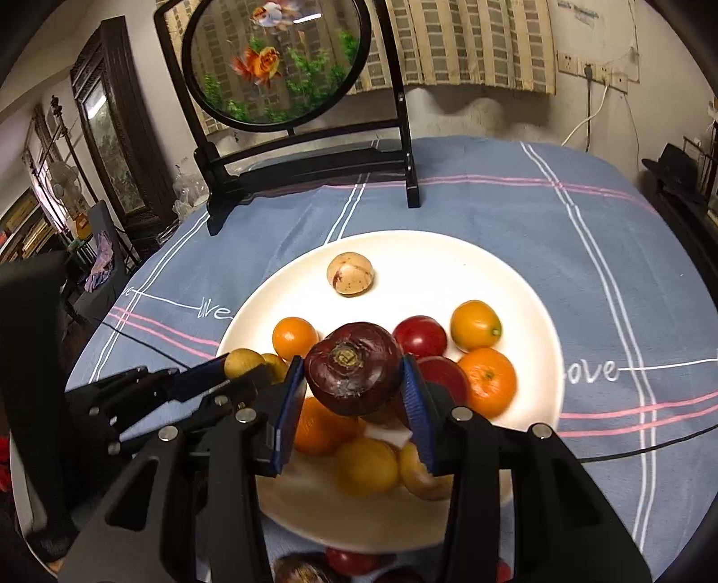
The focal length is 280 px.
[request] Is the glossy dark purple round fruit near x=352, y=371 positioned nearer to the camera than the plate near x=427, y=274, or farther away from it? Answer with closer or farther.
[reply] Closer.
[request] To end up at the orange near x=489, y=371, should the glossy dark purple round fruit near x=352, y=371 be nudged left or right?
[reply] Right.
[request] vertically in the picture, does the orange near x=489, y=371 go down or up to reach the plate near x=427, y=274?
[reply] Up.
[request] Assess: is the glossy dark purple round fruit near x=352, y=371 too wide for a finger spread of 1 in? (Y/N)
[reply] Y.
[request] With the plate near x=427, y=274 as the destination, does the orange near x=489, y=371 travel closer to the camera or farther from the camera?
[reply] Farther.
